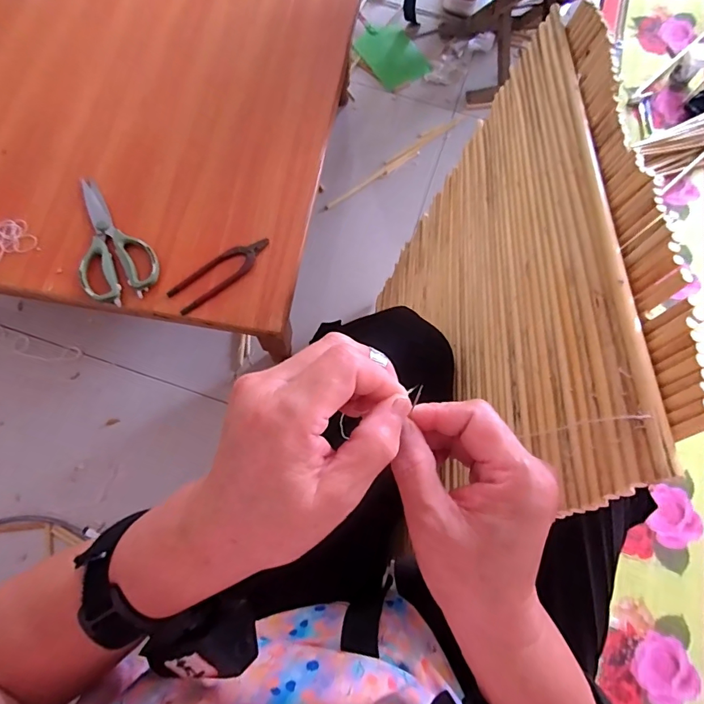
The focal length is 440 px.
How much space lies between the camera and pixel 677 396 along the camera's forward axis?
0.697ft

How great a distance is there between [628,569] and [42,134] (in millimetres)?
1152

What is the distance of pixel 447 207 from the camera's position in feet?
1.916

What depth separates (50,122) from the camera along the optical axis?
669 millimetres

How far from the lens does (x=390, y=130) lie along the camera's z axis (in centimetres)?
103.4

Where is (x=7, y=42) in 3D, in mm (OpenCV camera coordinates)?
(-582, -523, 736)

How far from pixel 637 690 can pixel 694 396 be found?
72.7 centimetres

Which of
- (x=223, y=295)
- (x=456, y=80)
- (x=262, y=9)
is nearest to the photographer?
(x=223, y=295)

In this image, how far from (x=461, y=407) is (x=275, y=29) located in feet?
2.675

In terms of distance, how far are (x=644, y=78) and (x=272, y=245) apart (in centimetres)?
102.8

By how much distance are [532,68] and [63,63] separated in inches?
29.13

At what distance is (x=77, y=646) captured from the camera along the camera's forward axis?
0.229m

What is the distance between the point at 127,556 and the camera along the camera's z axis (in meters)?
0.221

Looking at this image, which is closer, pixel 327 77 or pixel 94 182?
pixel 94 182

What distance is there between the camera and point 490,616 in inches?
7.87

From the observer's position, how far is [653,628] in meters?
0.685

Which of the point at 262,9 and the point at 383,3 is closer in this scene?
the point at 262,9

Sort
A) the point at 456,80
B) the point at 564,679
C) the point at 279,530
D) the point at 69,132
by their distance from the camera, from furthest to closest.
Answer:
the point at 456,80
the point at 69,132
the point at 564,679
the point at 279,530

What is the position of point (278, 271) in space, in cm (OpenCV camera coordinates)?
(-10.4, -11.4, 61.3)

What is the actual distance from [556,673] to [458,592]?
0.066m

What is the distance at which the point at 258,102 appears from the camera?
70.2 centimetres

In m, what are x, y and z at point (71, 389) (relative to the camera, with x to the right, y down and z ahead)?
(-0.513, 0.068, 0.798)

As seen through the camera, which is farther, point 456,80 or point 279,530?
point 456,80
